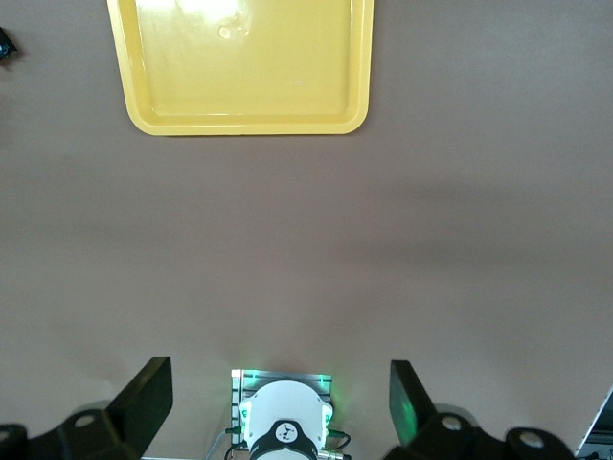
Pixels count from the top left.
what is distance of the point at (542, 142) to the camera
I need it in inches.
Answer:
approximately 22.2 inches
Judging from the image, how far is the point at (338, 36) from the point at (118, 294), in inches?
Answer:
approximately 22.0 inches
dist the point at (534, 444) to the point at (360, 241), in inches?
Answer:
approximately 20.9 inches
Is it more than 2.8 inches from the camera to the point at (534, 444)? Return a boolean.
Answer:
true
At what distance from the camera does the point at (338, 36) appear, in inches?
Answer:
approximately 19.9 inches
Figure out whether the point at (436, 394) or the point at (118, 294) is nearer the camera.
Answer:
the point at (118, 294)
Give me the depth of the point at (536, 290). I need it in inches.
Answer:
approximately 26.2 inches
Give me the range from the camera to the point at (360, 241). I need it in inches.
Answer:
approximately 24.5 inches
